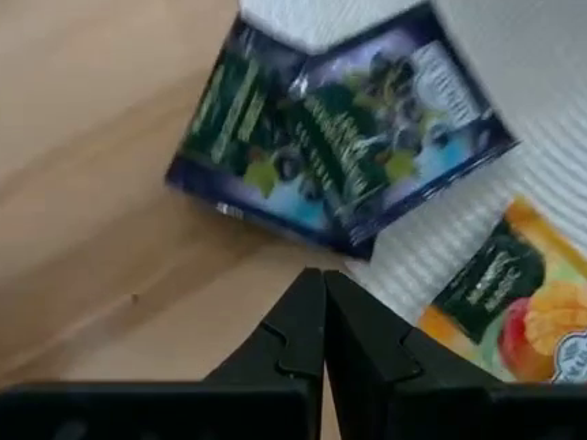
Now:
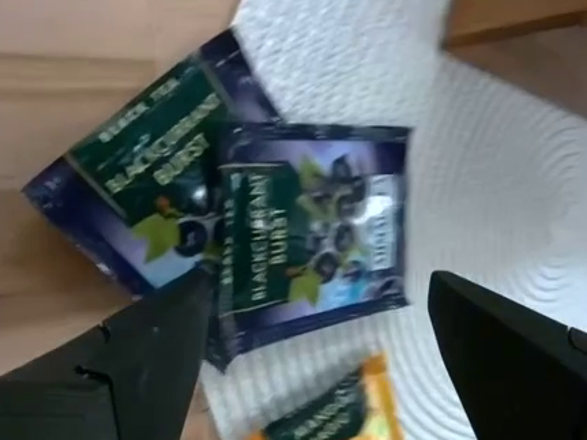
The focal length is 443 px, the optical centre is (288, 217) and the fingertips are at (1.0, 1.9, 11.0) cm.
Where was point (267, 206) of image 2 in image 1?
[330, 115]
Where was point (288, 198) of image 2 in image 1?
[344, 103]
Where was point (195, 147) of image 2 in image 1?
[257, 102]
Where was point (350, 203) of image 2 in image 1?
[404, 82]
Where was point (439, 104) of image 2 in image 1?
out of view
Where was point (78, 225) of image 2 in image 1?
[205, 191]
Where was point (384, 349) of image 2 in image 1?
[519, 191]
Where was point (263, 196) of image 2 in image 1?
[323, 111]
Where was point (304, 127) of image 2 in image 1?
[334, 48]
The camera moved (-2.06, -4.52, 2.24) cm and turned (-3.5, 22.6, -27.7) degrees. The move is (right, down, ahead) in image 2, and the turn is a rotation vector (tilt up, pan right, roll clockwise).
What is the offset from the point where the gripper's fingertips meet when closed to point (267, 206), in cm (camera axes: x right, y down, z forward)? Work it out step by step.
Same point in image 1: (330, 115)
Lens distortion: small
Corrected for the turn = (330, 115) rotated by (3.5, -22.6, 27.7) degrees = (210, 74)
Shift in y = 74 - 206 = -132 px
Pixels from centre = 74 - 217 = -143 px
Depth = (focal length · move down - pixels from centre · move ahead) / shift = (443 · (-4.52) - (-143) · 2.24) / (-132) = (-2002.36 - (-320.32)) / (-132) = -1682.04 / (-132) = 12.7 cm
Right of the camera = (x - centre x) · depth / focal length = (267 - 288) · 12.7 / 443 = -0.6 cm
Down from the camera = (y - centre y) · depth / focal length = (206 - 217) · 12.7 / 443 = -0.3 cm
Offset = (right, down, depth) - fingertips = (-0.6, -0.3, 12.7) - (1.0, 1.9, 11.0) = (-1.6, -2.2, 1.7) cm
If I closed now, would that point be between the fingertips? no
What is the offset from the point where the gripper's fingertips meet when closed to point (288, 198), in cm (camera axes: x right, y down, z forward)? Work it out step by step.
Same point in image 1: (344, 103)
Lens distortion: small
Corrected for the turn = (344, 103) rotated by (3.5, -22.6, 27.7) degrees = (228, 72)
Shift in y = 72 - 198 = -126 px
Pixels from centre = 72 - 217 = -145 px
Depth = (focal length · move down - pixels from centre · move ahead) / shift = (443 · (-4.52) - (-145) · 2.24) / (-126) = (-2002.36 - (-324.8)) / (-126) = -1677.56 / (-126) = 13.3 cm
Right of the camera = (x - centre x) · depth / focal length = (288 - 288) · 13.3 / 443 = 0.0 cm
Down from the camera = (y - centre y) · depth / focal length = (198 - 217) · 13.3 / 443 = -0.6 cm
Offset = (right, down, depth) - fingertips = (0.0, -0.6, 13.3) - (1.0, 1.9, 11.0) = (-1.0, -2.5, 2.3) cm
If I closed now, would that point be between the fingertips? no
